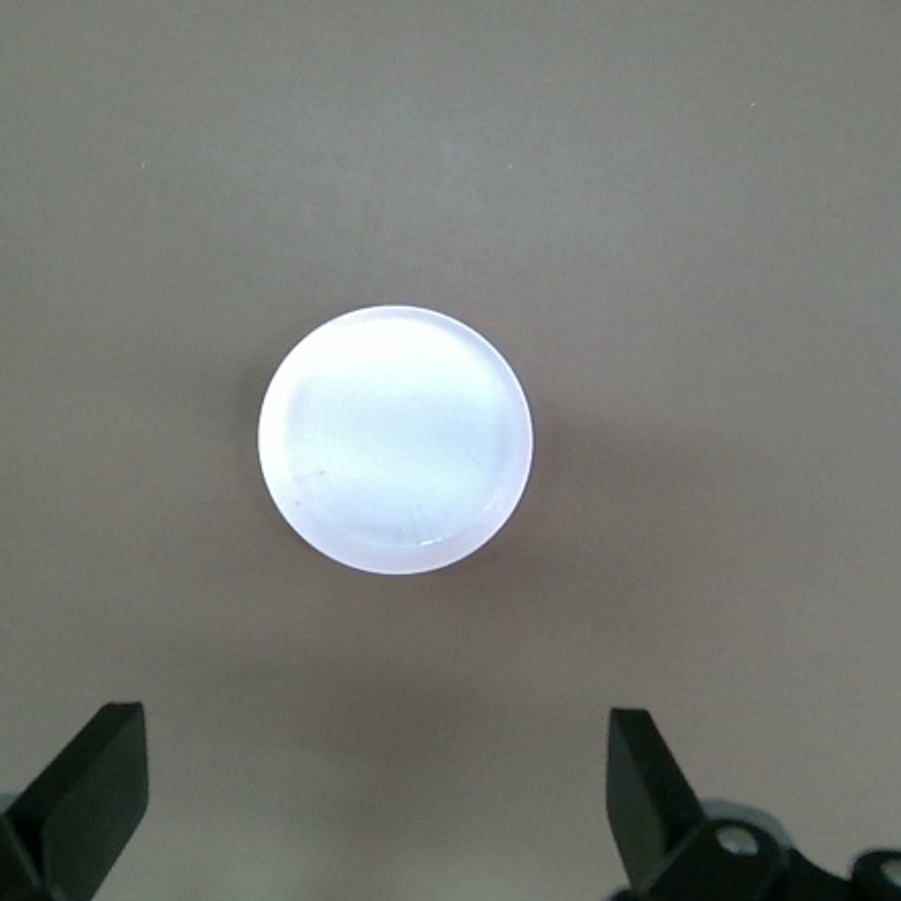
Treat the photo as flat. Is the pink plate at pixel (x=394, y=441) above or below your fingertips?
above

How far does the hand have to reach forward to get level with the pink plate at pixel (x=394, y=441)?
roughly 38.8 centimetres

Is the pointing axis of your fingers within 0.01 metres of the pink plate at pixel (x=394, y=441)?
nope

